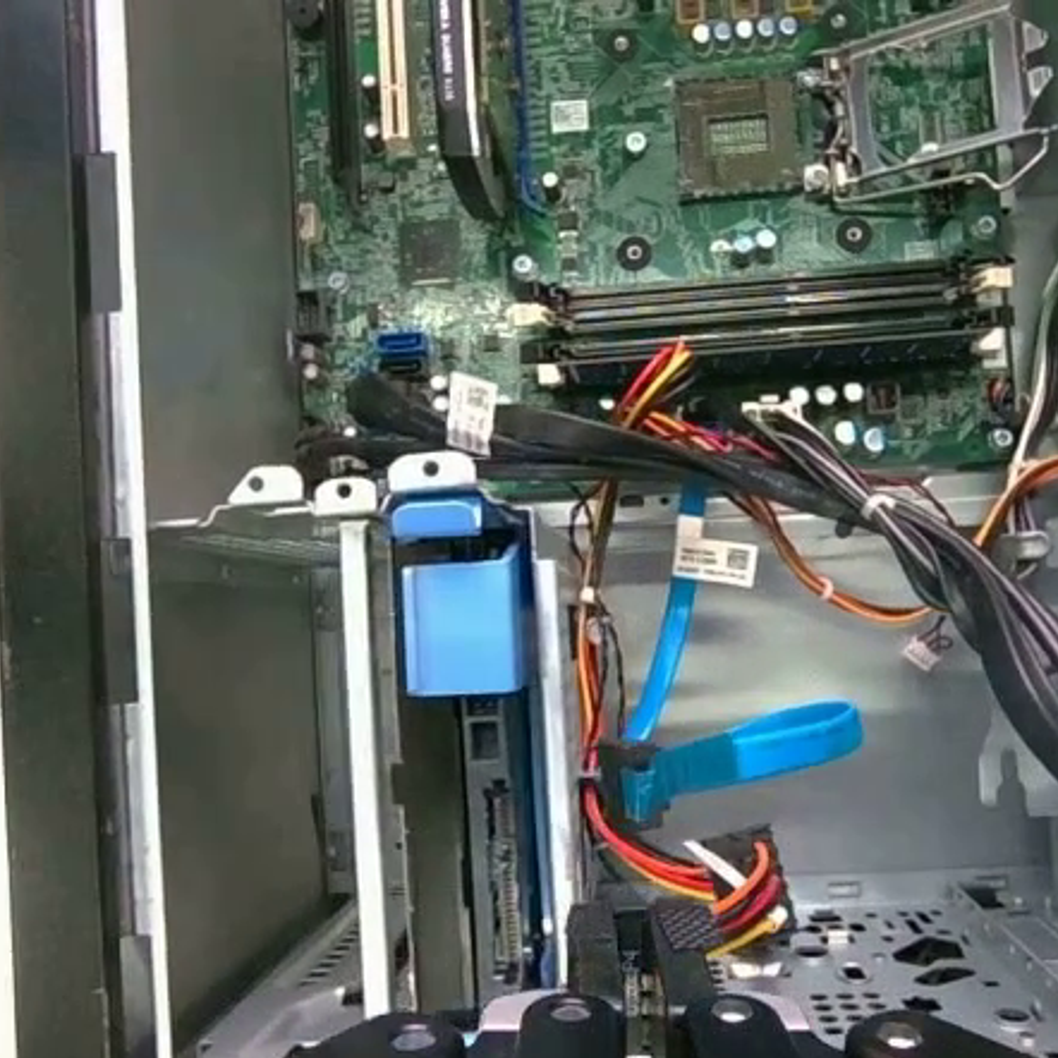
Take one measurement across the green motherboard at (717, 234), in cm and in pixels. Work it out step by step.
Actual span ≈ 24.2 cm
Endpoints: (298, 234), (1004, 234)
Apparent span = 1004 - 298 = 706 px
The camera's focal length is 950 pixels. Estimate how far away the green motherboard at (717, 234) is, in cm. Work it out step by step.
Distance from the camera = focal length · actual span / apparent span = 950 · 24.2 / 706 = 32.6 cm
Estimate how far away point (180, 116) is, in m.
0.237
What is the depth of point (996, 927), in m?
0.297
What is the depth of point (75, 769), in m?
0.176
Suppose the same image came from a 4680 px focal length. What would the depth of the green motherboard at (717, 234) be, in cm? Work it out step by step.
Distance from the camera = focal length · actual span / apparent span = 4680 · 24.2 / 706 = 160.4 cm
